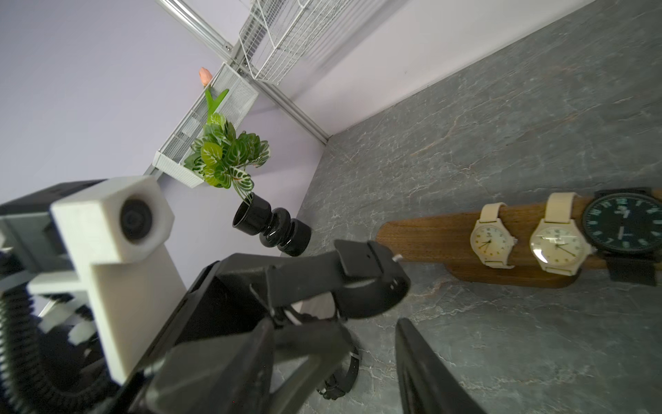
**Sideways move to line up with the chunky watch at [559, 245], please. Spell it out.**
right seven inches

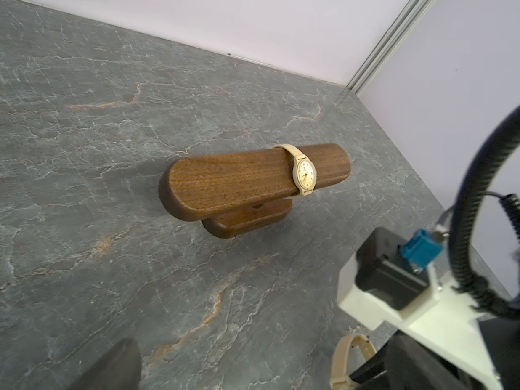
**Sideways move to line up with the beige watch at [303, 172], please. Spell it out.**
right two inches

